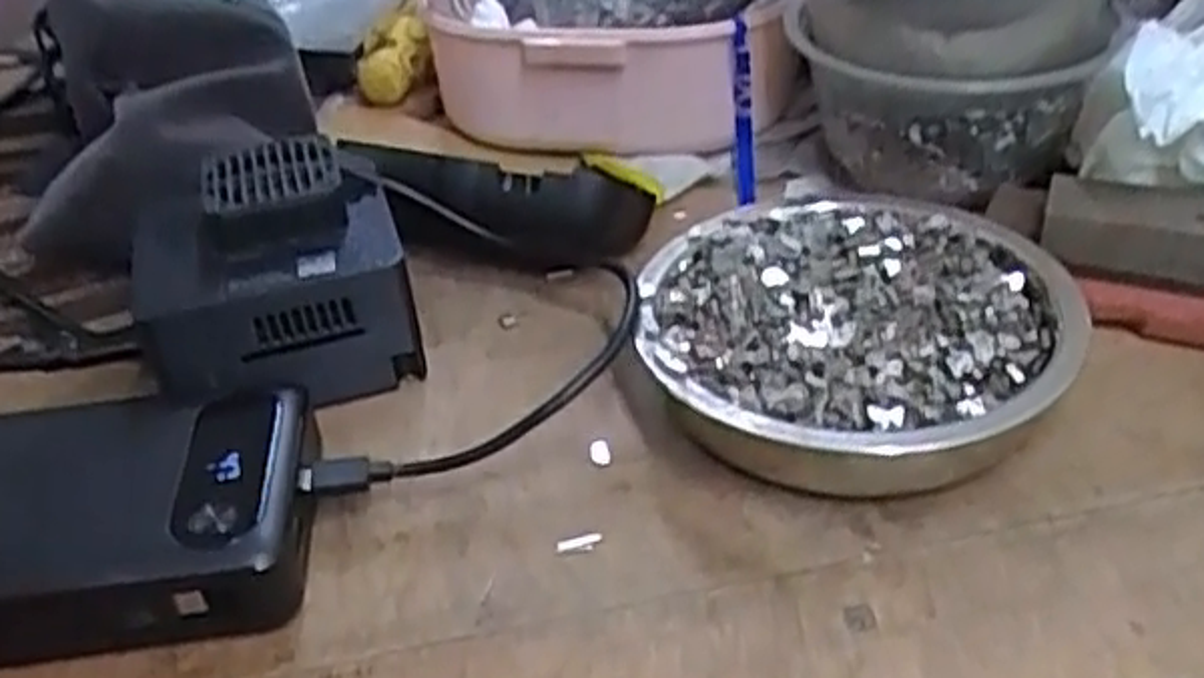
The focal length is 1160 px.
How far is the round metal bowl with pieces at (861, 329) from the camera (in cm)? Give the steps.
Edges: (634, 340), (1091, 340)
True size ≈ 13.0 cm
Size in the image = 1091 - 634 = 457 px
Depth = focal length * true size / size in the image = 1160 * 13.0 / 457 = 33.0 cm
